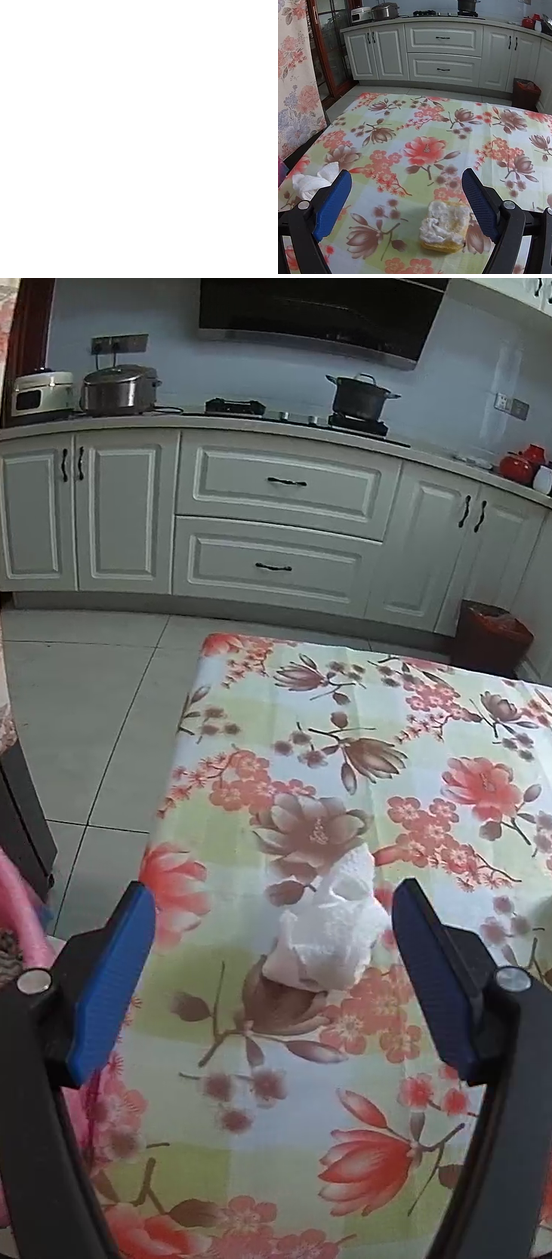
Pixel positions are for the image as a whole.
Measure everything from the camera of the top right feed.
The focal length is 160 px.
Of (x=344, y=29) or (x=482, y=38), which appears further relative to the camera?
(x=344, y=29)

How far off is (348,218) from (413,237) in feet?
0.326

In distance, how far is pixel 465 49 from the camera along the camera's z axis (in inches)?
51.93

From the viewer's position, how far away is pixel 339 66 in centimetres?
186.4

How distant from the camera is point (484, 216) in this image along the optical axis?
76 mm

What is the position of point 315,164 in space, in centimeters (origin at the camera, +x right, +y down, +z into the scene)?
(-20.2, 5.9, 28.9)

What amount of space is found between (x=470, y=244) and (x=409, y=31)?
1.650 m

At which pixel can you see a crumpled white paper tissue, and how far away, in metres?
[310, 182], 0.208 metres

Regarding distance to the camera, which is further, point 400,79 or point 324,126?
point 400,79

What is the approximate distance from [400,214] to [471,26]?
1.526 meters

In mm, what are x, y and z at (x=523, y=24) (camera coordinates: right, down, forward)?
(1084, -1074, 1045)

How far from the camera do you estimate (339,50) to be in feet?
5.896

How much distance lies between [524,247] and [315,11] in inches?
84.12

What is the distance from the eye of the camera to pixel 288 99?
482 millimetres

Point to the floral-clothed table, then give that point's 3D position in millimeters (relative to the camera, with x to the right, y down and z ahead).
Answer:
(499, 140), at (172, 8, 305)

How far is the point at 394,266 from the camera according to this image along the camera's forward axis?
15.9 centimetres

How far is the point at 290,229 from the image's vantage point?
0.157 feet

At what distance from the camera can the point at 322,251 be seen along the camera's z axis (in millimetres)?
167

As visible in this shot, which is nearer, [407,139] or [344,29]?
[407,139]
